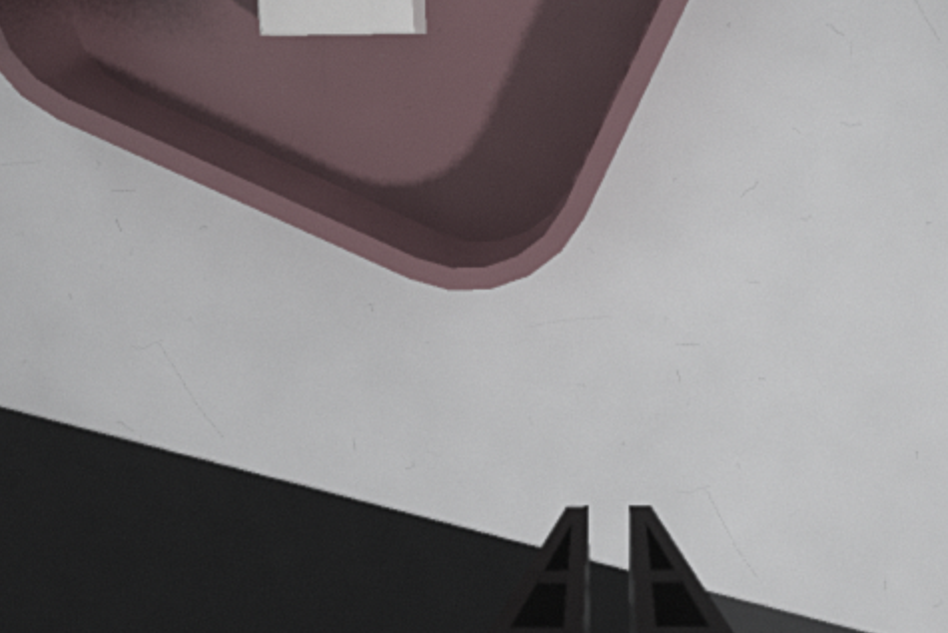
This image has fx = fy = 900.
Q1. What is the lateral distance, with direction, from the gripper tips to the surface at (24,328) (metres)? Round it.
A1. 0.16 m to the left.

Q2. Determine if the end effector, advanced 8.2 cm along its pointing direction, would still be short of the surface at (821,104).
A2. Yes.

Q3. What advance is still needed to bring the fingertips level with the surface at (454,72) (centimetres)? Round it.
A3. 14 cm.

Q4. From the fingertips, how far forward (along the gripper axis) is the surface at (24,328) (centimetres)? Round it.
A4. 13 cm.

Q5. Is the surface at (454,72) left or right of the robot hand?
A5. Left.

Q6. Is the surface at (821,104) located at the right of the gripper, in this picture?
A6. Yes.

